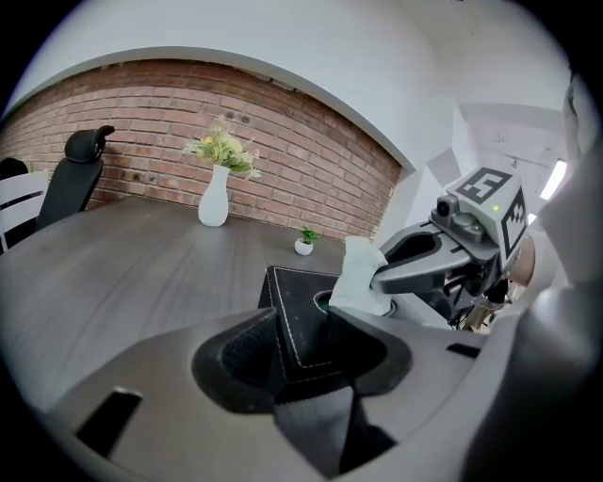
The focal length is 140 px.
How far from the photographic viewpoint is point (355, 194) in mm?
849

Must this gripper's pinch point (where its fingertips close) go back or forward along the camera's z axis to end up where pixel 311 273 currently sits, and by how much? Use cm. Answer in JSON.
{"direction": "forward", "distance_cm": 6.9}

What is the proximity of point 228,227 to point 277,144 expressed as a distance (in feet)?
1.462

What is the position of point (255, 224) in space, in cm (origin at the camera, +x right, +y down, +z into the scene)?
(-21.3, -7.4, 63.1)

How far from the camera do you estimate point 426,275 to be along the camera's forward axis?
101 millimetres

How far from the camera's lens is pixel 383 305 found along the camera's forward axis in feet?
0.494

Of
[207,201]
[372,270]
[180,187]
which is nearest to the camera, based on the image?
[372,270]

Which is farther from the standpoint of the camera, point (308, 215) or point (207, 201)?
point (308, 215)

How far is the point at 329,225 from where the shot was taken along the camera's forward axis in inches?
34.11

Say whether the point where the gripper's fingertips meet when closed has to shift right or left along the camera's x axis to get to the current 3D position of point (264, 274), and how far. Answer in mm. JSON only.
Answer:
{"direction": "left", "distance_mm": 93}

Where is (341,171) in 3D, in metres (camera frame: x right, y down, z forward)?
(0.226, -0.398, 0.757)

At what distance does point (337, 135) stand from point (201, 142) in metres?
0.662

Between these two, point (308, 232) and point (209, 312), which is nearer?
point (209, 312)

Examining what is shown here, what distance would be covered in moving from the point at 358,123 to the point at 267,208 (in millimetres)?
674

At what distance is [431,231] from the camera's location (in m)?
0.133

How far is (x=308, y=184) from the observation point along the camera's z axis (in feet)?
2.364

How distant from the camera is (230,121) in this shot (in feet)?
1.563

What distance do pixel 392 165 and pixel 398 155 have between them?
0.125 metres

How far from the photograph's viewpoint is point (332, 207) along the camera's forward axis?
2.705ft

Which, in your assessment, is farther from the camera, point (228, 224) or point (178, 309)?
point (228, 224)

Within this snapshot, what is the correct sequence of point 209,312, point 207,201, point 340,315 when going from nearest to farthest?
point 340,315 < point 209,312 < point 207,201

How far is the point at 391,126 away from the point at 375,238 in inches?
31.07

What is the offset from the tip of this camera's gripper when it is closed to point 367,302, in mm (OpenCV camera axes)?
(62, 13, 28)

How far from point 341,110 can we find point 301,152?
0.303 m

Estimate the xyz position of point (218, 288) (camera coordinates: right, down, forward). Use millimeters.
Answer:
(-146, 83, 219)

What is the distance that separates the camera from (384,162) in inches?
32.82

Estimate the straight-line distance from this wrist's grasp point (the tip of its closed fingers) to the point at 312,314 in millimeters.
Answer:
11
